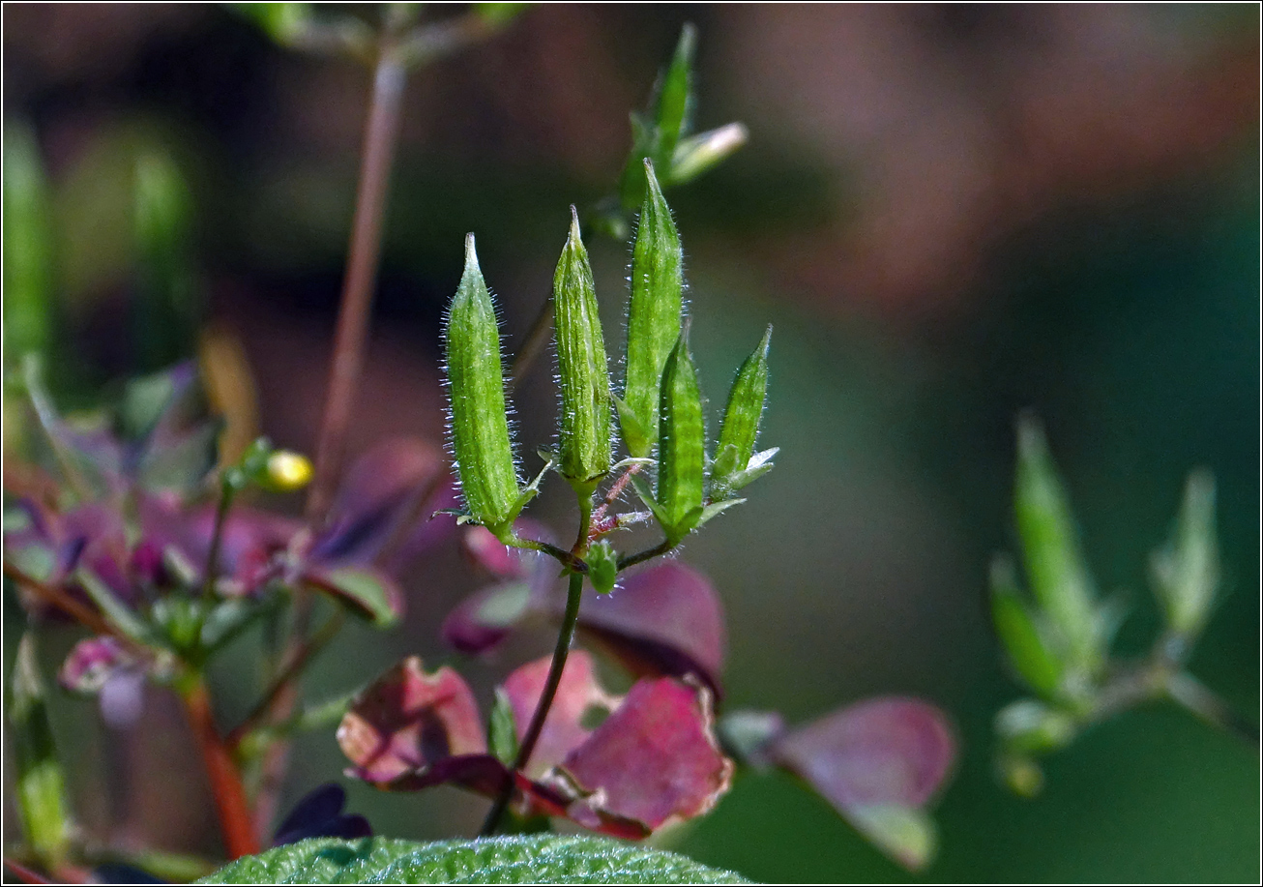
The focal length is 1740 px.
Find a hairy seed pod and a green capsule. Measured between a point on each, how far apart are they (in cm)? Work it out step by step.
Hairy seed pod: pixel (479, 403), depth ≈ 8.3 cm
Green capsule: pixel (651, 317), depth ≈ 8.3 cm
Difference across the image ≈ 0.9 cm
Depth difference = 8.3 - 8.3 = 0.0 cm
Straight-line distance = √(difference across the image² + depth difference²) = √(0.9² + 0.0²) = 0.9 cm
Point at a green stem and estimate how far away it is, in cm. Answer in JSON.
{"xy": [542, 704], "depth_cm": 8.7}
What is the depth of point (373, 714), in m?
0.10
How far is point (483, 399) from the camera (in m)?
0.08
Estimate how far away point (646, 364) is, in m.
0.08
